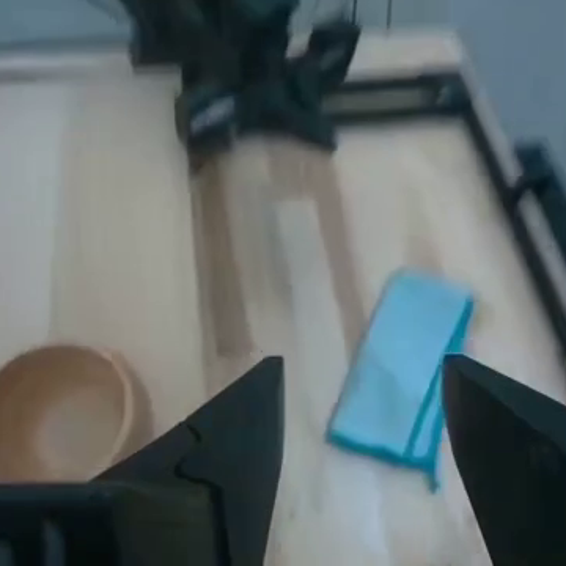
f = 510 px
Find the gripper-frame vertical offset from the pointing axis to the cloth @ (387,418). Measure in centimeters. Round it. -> Down by 23 centimeters.
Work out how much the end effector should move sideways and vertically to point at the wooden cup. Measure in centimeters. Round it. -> Left by 17 centimeters and down by 13 centimeters.
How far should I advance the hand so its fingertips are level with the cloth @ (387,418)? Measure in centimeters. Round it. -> 32 centimeters.
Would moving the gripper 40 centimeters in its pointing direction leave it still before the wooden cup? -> No.
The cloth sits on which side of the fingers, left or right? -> Right.
